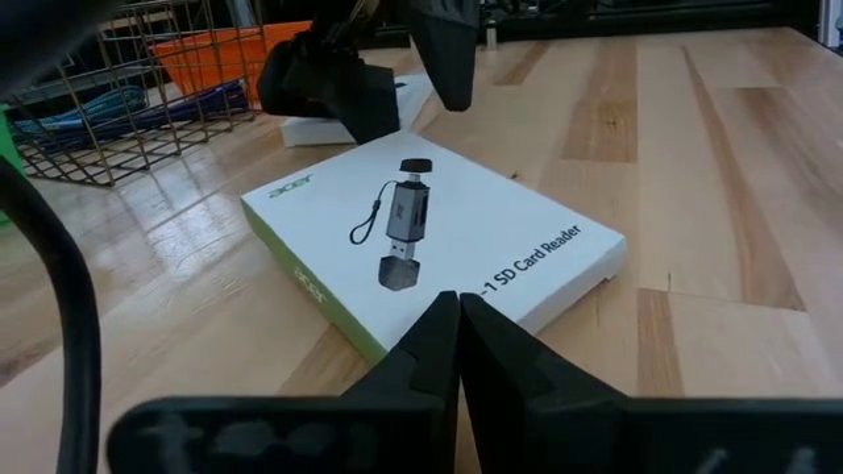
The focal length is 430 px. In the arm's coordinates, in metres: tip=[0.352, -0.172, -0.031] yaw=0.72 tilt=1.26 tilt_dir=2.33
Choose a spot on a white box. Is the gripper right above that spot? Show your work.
White box: pixel (510, 249)
Spot straight below the gripper: (471, 371)
Error right in the image ≈ 0.016 m
Error up in the image ≈ 0.031 m
Image right, in the arm's axes = (cos(yaw), sin(yaw)) = (cos(0.72), sin(0.72)) = (0.752, 0.659)
Image up, in the arm's axes = (-sin(yaw), cos(yaw)) = (-0.659, 0.752)
Move = error right * image right + error up * image up = 0.016 * (0.752, 0.659) + 0.031 * (-0.659, 0.752) = (-0.008, 0.034) m
New position = tip + move = (0.352, -0.172) + (-0.008, 0.034) = (0.344, -0.138) m
Distance to move = sqrt((-0.008)^2 + 0.034^2) = 0.035 m
Lined up (within 0.02 m)? 0.035 >= 0.02, so no
